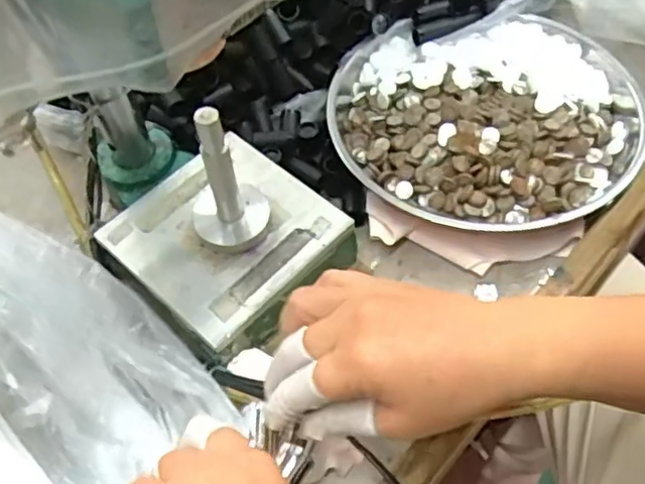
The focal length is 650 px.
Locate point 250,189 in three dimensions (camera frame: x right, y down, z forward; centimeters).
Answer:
(-4.8, -3.5, 43.4)

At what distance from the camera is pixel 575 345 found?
0.30 m

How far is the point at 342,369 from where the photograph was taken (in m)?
0.30

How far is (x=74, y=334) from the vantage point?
378 millimetres

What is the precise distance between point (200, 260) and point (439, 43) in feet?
0.87

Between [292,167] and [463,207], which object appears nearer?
[463,207]

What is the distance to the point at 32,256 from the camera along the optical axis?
39.0cm

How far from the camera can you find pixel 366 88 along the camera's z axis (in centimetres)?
51.9

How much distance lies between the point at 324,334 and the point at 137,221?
176 mm

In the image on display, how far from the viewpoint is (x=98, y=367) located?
377 millimetres

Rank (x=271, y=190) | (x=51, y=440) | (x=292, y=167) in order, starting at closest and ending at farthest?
(x=51, y=440) < (x=271, y=190) < (x=292, y=167)

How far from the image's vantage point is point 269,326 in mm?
417

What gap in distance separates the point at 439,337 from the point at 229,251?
6.35 inches

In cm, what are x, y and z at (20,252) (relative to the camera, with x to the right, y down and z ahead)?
(-18.1, 0.6, 39.0)

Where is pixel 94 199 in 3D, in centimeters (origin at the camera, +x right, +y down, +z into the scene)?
(-15.9, -3.0, 45.2)

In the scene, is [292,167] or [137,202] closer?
[137,202]

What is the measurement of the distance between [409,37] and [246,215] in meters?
0.23

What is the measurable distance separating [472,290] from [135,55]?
0.29m

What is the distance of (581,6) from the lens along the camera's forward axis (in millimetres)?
534

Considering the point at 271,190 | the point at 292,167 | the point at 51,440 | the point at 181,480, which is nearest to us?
the point at 181,480

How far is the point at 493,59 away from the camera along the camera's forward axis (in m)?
0.51

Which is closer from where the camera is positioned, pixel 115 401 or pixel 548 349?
pixel 548 349
